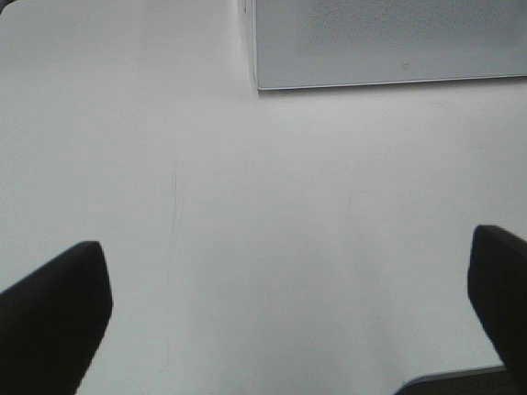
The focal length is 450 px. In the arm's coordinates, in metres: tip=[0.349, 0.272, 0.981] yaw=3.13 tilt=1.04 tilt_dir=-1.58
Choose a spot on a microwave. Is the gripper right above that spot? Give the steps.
Microwave: pixel (335, 19)
Where the gripper would land: below the image
Error right in the image ≈ 0.048 m
Error up in the image ≈ 0.354 m
Image right, in the arm's axes = (cos(yaw), sin(yaw)) = (cos(3.13), sin(3.13)) = (-1.000, 0.012)
Image up, in the arm's axes = (-sin(yaw), cos(yaw)) = (-0.012, -1.000)
Move = error right · image right + error up · image up = 0.048 · (-1.000, 0.012) + 0.354 · (-0.012, -1.000) = (-0.052, -0.353) m
New position = tip + move = (0.349, 0.272) + (-0.052, -0.353) = (0.297, -0.081) m
Length of the move = √((-0.052)² + (-0.353)²) = 0.357 m
Lined up (within 0.02 m)? 0.357 ≥ 0.02, so no
